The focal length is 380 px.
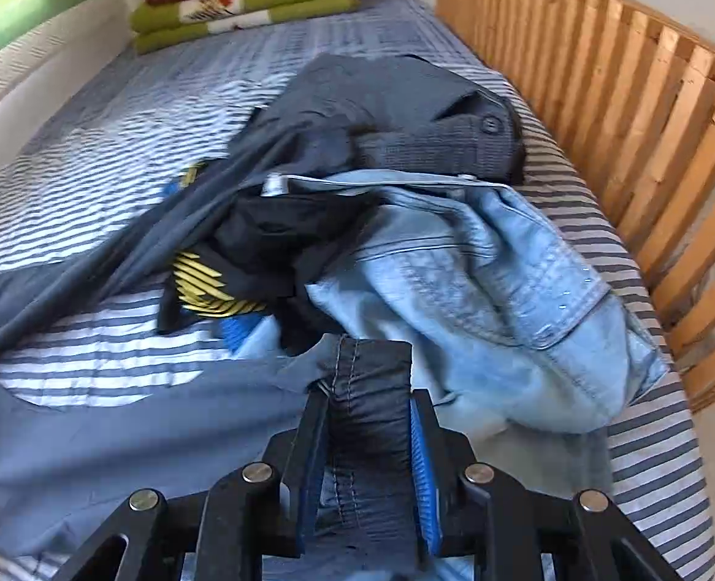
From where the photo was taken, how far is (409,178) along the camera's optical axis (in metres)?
0.268

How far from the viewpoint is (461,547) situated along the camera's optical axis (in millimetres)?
59

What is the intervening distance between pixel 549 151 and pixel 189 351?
52.9 cm

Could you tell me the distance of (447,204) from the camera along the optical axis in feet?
0.888

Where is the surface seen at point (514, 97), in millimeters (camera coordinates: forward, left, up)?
(577, -276, 348)

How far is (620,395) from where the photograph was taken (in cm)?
21.3

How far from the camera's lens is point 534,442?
22.6 cm

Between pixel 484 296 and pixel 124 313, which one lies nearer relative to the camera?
pixel 484 296

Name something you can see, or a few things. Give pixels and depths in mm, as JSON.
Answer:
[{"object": "dark grey buttoned garment", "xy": [427, 123], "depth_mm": 310}, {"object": "wooden slatted rail", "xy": [641, 123], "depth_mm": 313}]

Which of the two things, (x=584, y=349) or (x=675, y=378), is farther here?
(x=675, y=378)

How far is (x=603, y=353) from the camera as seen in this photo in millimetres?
223

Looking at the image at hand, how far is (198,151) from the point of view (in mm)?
533

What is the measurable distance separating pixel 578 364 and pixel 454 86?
266 millimetres

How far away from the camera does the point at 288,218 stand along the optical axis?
0.820 feet

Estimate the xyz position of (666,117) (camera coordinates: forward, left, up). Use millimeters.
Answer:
(275, -329, 191)

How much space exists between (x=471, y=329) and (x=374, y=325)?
0.069m

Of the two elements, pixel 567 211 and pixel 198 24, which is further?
pixel 198 24

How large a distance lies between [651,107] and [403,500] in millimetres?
449
